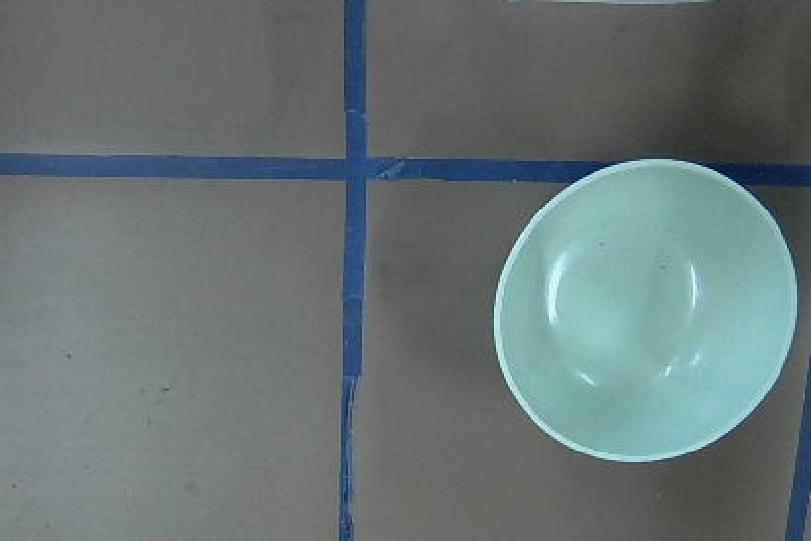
<question>I'm curious how wide the green bowl at (648, 309) is. A rough figure will do. Answer in a sentence.</question>
<answer>The breadth of the green bowl at (648, 309) is about 5 inches.</answer>
